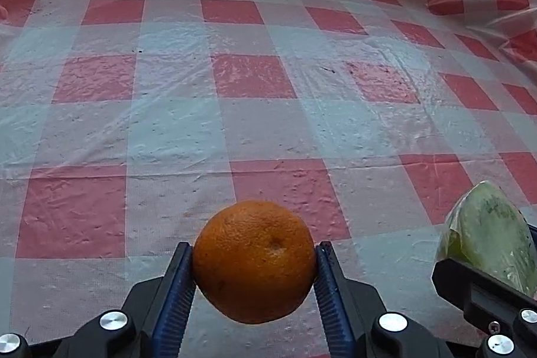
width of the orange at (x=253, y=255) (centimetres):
4
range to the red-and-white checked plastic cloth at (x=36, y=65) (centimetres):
23
